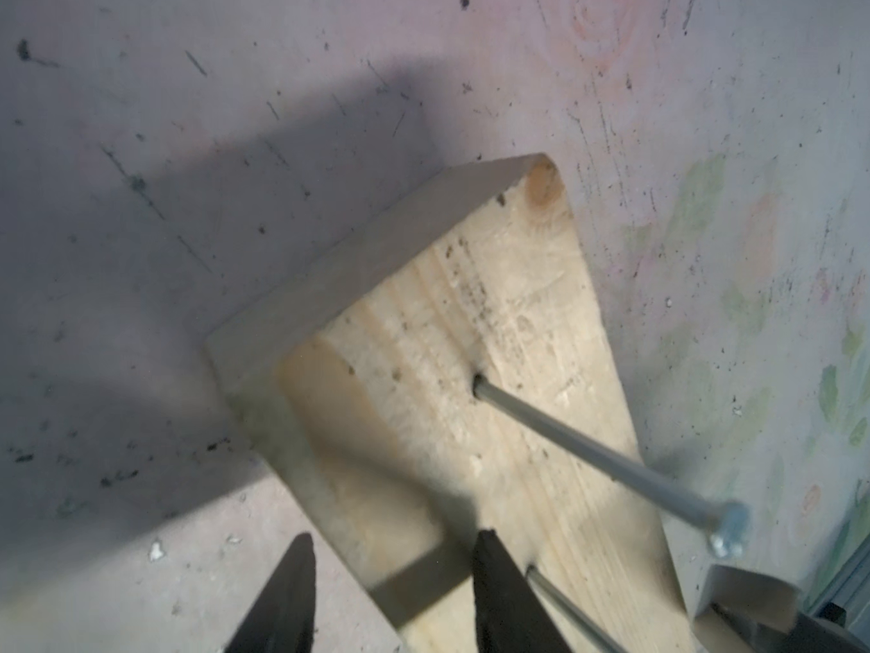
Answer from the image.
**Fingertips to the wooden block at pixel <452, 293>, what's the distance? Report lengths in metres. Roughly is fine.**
Distance is 0.05 metres.

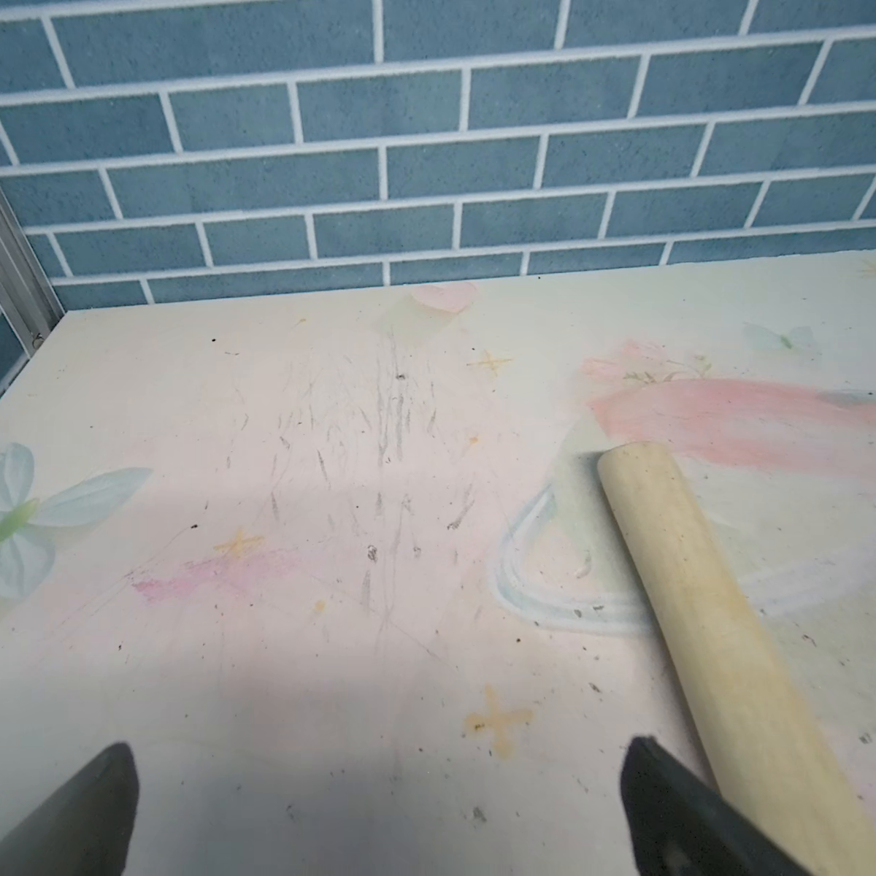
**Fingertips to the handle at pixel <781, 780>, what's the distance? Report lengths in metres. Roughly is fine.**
Distance is 0.13 metres.

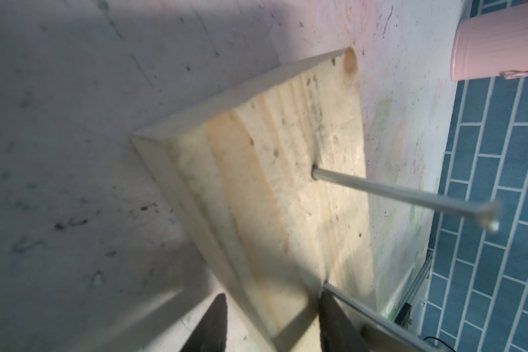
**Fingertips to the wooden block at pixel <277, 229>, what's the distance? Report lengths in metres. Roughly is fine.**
Distance is 0.04 metres.

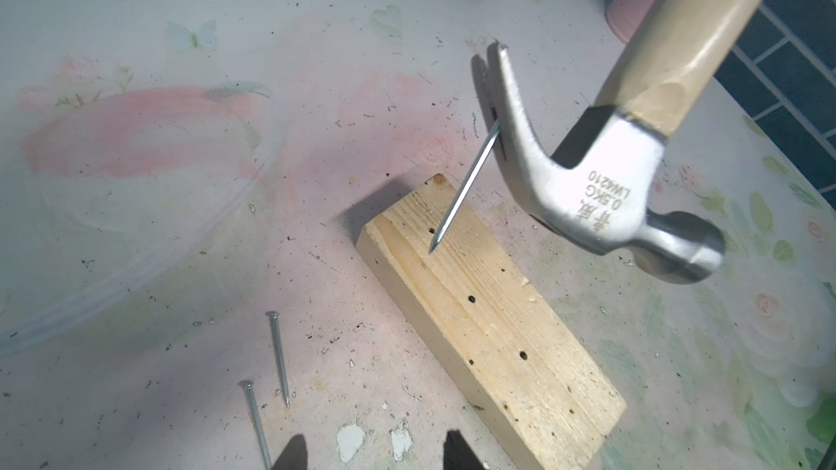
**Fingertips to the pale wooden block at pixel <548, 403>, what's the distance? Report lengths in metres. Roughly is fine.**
Distance is 0.16 metres.

